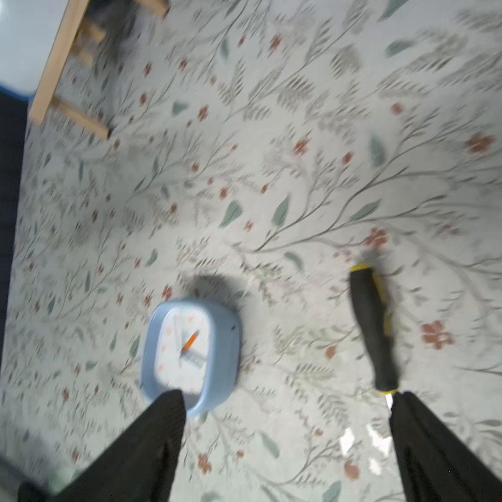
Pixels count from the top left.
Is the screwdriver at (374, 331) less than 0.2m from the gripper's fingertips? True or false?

true

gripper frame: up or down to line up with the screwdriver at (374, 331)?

down

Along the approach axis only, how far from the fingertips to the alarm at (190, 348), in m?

0.148m

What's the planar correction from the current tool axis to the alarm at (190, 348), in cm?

left by 10.2cm, then down by 12.5cm

